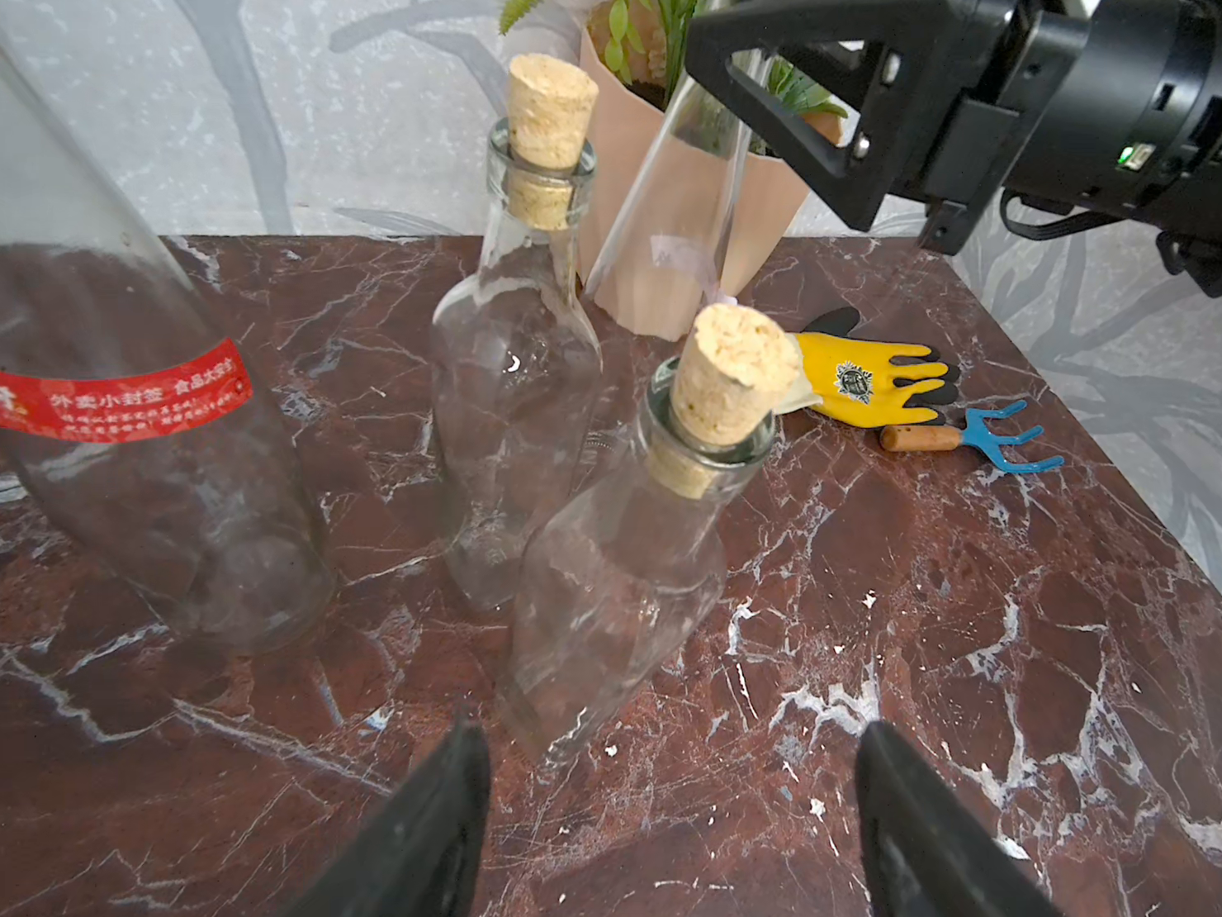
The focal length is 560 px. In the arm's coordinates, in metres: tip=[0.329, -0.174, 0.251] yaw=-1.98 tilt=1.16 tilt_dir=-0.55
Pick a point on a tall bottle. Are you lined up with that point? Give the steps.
Tall bottle: at (516, 349)
Spot straight below the gripper: (525, 858)
Error right in the image ≈ -0.041 m
Error up in the image ≈ 0.118 m
Image right, in the arm's axes = (cos(yaw), sin(yaw)) = (cos(-1.98), sin(-1.98)) = (-0.398, -0.917)
Image up, in the arm's axes = (-sin(yaw), cos(yaw)) = (0.917, -0.398)
Move = error right × image right + error up × image up = -0.041 × (-0.398, -0.917) + 0.118 × (0.917, -0.398) = (0.125, -0.009) m
New position = tip + move = (0.329, -0.174) + (0.125, -0.009) = (0.454, -0.183) m
Length of the move = √(0.125² + (-0.009)²) = 0.125 m
Lined up (within 0.02 m)? 0.125 ≥ 0.02, so no
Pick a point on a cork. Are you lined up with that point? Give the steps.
Cork: at (554, 92)
Spot straight below the gripper: (525, 858)
Error right in the image ≈ -0.041 m, after correcting for the viewing angle (in raw pixels, the point is right of the landing spot)
Error up in the image ≈ 0.127 m
Image right, in the arm's axes = (cos(yaw), sin(yaw)) = (cos(-1.98), sin(-1.98)) = (-0.398, -0.917)
Image up, in the arm's axes = (-sin(yaw), cos(yaw)) = (0.917, -0.398)
Move = error right × image right + error up × image up = -0.041 × (-0.398, -0.917) + 0.127 × (0.917, -0.398) = (0.133, -0.013) m
New position = tip + move = (0.329, -0.174) + (0.133, -0.013) = (0.462, -0.187) m
Length of the move = √(0.133² + (-0.013)²) = 0.134 m
Lined up (within 0.02 m)? 0.134 ≥ 0.02, so no
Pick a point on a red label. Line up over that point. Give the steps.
Red label: at (213, 377)
Spot straight below the gripper: (525, 858)
Error right in the image ≈ -0.129 m
Error up in the image ≈ 0.102 m
Image right, in the arm's axes = (cos(yaw), sin(yaw)) = (cos(-1.98), sin(-1.98)) = (-0.398, -0.917)
Image up, in the arm's axes = (-sin(yaw), cos(yaw)) = (0.917, -0.398)
Move = error right × image right + error up × image up = -0.129 × (-0.398, -0.917) + 0.102 × (0.917, -0.398) = (0.145, 0.078) m
New position = tip + move = (0.329, -0.174) + (0.145, 0.078) = (0.474, -0.096) m
Length of the move = √(0.145² + 0.078²) = 0.165 m
Lined up already (within 0.02 m)? 0.165 ≥ 0.02, so no
